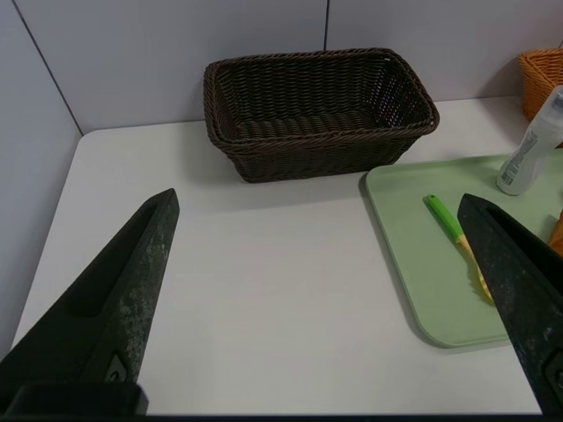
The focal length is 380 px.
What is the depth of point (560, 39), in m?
0.611
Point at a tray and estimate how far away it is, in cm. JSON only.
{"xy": [459, 321], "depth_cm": 40.1}
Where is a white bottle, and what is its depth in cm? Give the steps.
Pixel: (550, 126)
Opposite edges: (527, 130), (553, 148)
Size in pixels = sqrt((553 - 527)**2 + (148 - 130)**2) = 32 px
True size ~ 3.6 cm
Depth = focal length * true size / size in pixels = 380 * 3.6 / 32 = 42.8 cm
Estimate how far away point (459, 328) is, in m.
0.397
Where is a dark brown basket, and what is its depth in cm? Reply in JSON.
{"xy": [321, 113], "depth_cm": 62.7}
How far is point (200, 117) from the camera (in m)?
0.633
